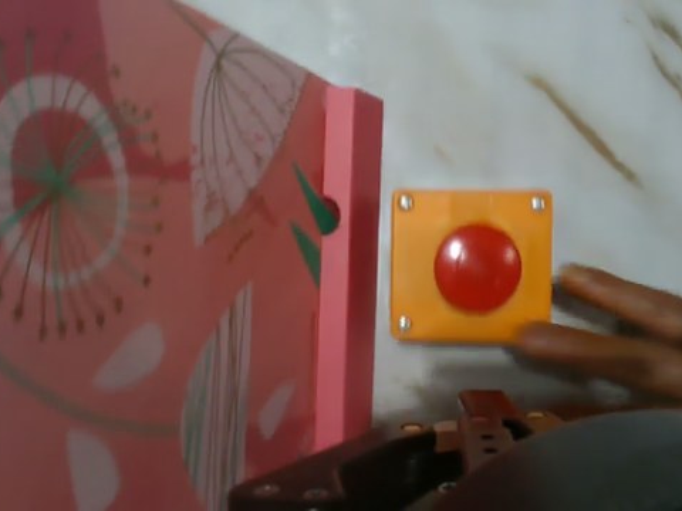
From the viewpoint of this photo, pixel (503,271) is 30.1 cm away.
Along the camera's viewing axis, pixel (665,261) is 36.8 cm out.
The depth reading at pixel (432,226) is 31.0 cm.
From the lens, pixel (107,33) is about 21.5 cm away.
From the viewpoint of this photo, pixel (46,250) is 19.7 cm away.
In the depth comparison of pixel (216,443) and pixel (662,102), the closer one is pixel (216,443).
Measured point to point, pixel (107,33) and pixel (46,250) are 7.4 cm apart.
